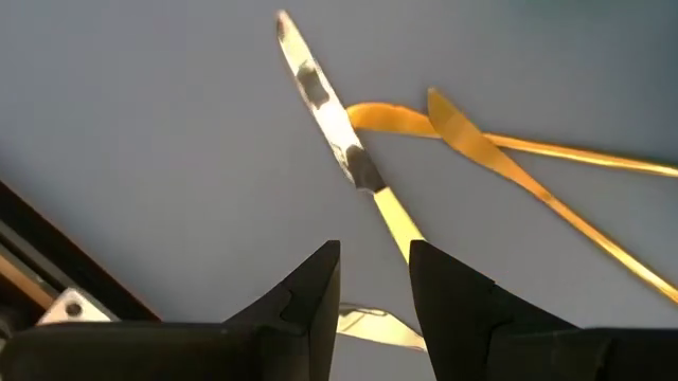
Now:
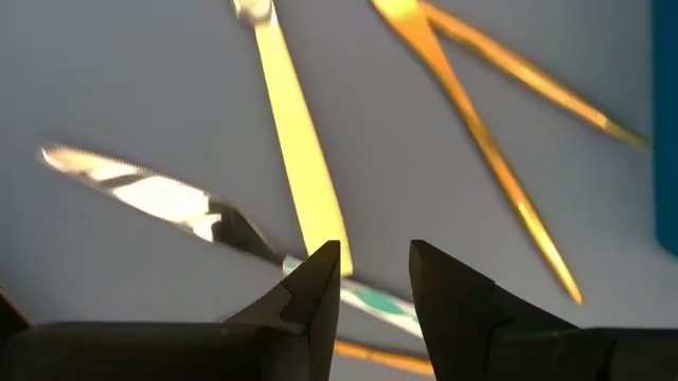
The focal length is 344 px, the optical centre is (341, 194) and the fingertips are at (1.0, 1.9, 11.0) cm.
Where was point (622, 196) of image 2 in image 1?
out of view
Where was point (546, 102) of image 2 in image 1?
[631, 174]
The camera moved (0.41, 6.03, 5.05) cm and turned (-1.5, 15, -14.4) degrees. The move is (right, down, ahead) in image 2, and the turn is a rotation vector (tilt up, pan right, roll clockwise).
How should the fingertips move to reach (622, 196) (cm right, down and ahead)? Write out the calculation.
Match in image 1: out of view, so can't triangulate
Estimated depth: about 18.2 cm
Right of the camera = (x - centre x) * depth / focal length = (622 - 341) * 18.2 / 344 = 14.9 cm
Down from the camera = (y - centre y) * depth / focal length = (196 - 194) * 18.2 / 344 = 0.1 cm
From the fingertips = (right, down, depth) - fingertips = (14.9, 0.1, 18.2) - (1.0, 1.9, 11.0) = (13.9, -1.8, 7.2) cm
Between the fingers? no
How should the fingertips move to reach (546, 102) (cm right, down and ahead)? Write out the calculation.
Match in image 1: (631, 174)
Lens distortion: small
With the camera's turn undone = (631, 174) rotated by (1.5, -15, 14.4) degrees = (501, 220)
Disparity in y = 220 - 102 = 118 px
Pixels from centre = 220 - 194 = 26 px
Depth = (focal length * move down - pixels from centre * move ahead) / disparity = (344 * 6.03 - 26 * 5.05) / 118 = (2074.32 - 131.3) / 118 = 1943.02 / 118 = 16.5 cm
Right of the camera = (x - centre x) * depth / focal length = (546 - 341) * 16.5 / 344 = 9.8 cm
Down from the camera = (y - centre y) * depth / focal length = (102 - 194) * 16.5 / 344 = -4.4 cm
From the fingertips = (right, down, depth) - fingertips = (9.8, -4.4, 16.5) - (1.0, 1.9, 11.0) = (8.8, -6.3, 5.5) cm
Between the fingers? no
